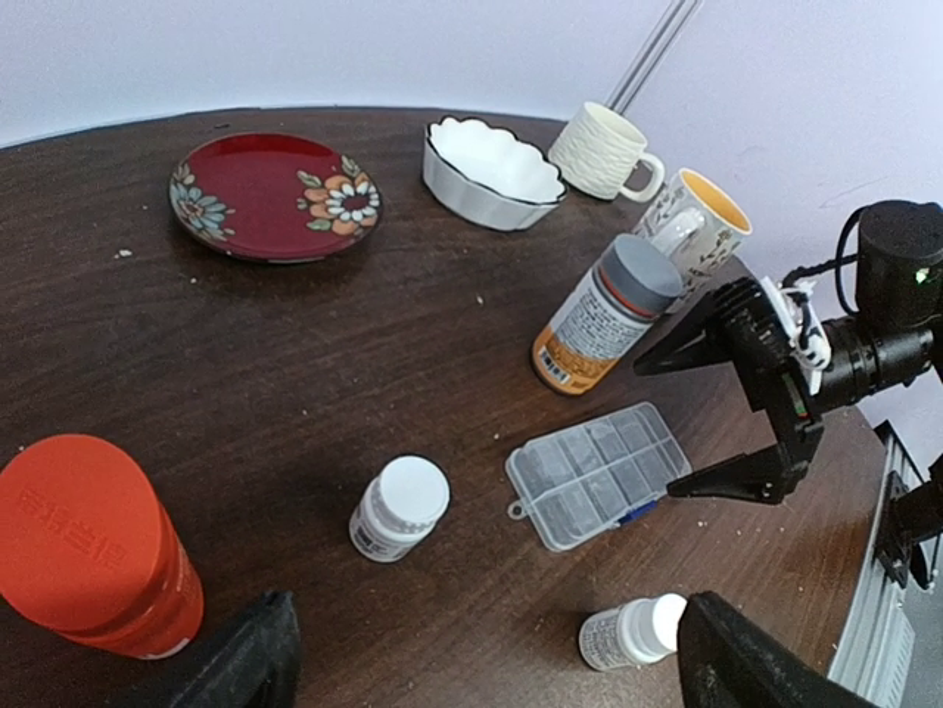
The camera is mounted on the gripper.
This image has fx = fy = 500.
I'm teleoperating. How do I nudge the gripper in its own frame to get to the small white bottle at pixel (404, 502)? 3.3 centimetres left, 3.6 centimetres down, 8.4 centimetres forward
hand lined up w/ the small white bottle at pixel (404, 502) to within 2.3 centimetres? nope
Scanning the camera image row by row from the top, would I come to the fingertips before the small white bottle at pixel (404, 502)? nope
